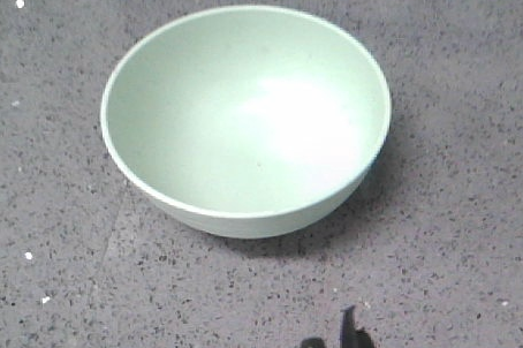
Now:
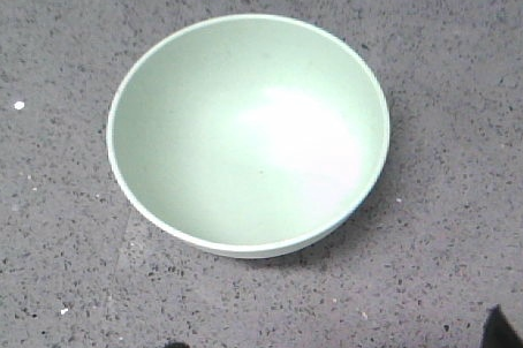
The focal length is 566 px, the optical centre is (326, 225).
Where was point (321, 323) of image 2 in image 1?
[321, 312]
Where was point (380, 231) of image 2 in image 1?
[382, 222]
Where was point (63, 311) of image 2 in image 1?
[45, 300]
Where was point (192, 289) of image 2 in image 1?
[184, 278]
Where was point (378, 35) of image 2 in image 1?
[377, 43]
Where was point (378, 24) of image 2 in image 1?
[377, 34]
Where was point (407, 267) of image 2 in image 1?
[411, 258]
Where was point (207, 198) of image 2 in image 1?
[203, 189]
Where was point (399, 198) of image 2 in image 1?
[401, 191]
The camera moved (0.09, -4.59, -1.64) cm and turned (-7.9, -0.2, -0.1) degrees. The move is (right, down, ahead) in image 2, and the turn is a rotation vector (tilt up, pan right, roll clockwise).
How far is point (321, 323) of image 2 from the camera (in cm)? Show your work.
Match in image 1: (321, 312)
Lens distortion: small
Corrected for the turn = (321, 312) rotated by (7.9, 0.2, 0.1) degrees = (323, 233)
Disparity in y = 233 - 323 = -90 px
Pixels from centre = 233 - 225 = 8 px
Depth = (focal length · move down - pixels from centre · move ahead) / disparity = (566 · (-4.59) - 8 · (-1.64)) / (-90) = (-2597.94 - (-13.12)) / (-90) = -2584.82 / (-90) = 28.7 cm
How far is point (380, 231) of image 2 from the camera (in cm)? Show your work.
Match in image 1: (382, 222)
Lens distortion: small
Corrected for the turn = (382, 222) rotated by (7.9, 0.2, 0.1) degrees = (385, 143)
Disparity in y = 143 - 231 = -88 px
Pixels from centre = 143 - 225 = -82 px
Depth = (focal length · move down - pixels from centre · move ahead) / disparity = (566 · (-4.59) - (-82) · (-1.64)) / (-88) = (-2597.94 - 134.48) / (-88) = -2732.42 / (-88) = 31.1 cm
